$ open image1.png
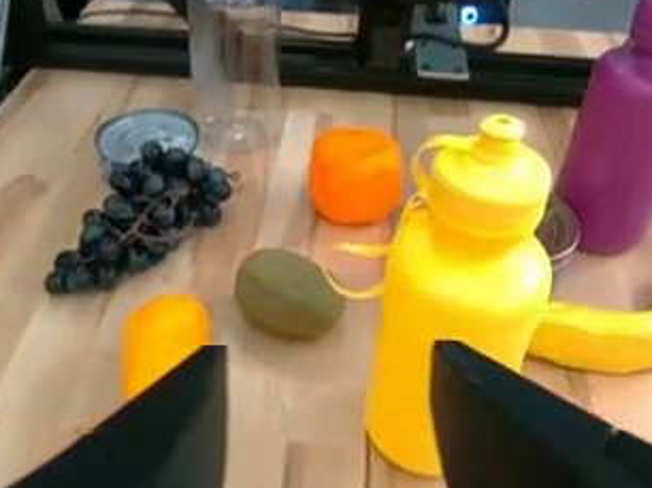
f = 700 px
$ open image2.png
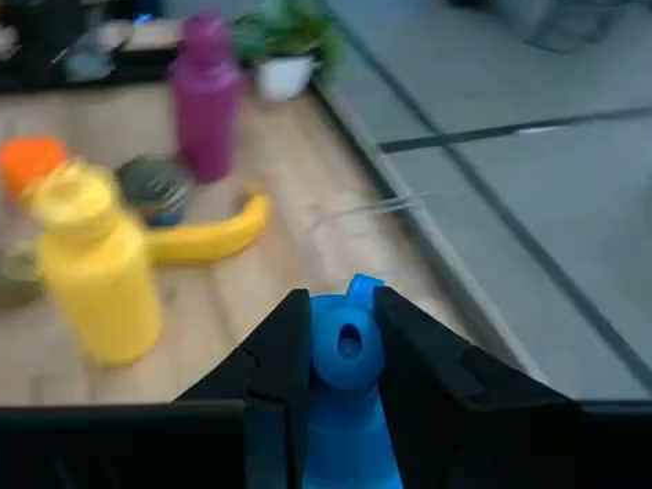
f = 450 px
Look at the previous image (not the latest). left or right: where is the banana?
right

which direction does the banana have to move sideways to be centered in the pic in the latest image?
right

